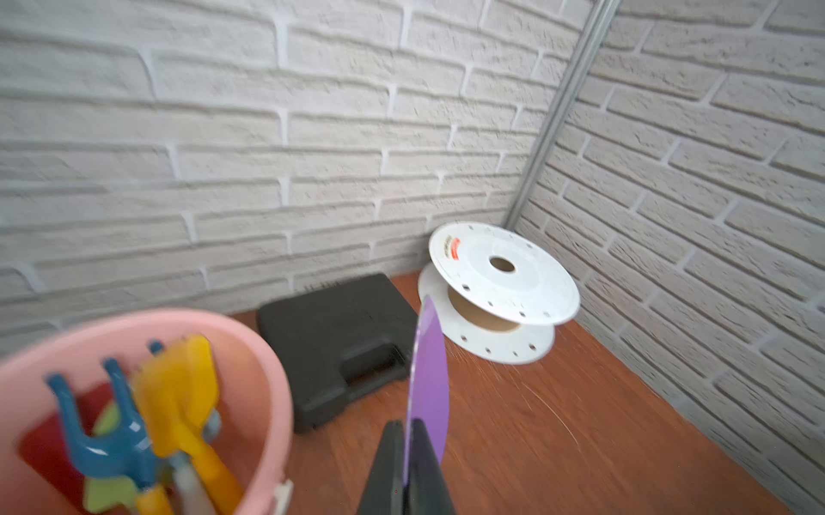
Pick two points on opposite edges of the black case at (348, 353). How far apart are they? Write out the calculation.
True size ≈ 17.1 cm
Edges: (325, 288), (363, 395)
Size in the image = √((363 - 325)² + (395 - 288)²) = 114 px
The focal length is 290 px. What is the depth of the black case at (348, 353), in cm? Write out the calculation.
Distance from the camera = focal length · true size / size in the image = 290 · 17.1 / 114 = 43.5 cm
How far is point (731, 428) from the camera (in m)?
0.51
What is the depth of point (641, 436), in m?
0.48
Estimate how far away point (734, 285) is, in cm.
48.0
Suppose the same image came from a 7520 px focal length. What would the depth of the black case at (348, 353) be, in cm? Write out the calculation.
Distance from the camera = focal length · true size / size in the image = 7520 · 17.1 / 114 = 1128.0 cm
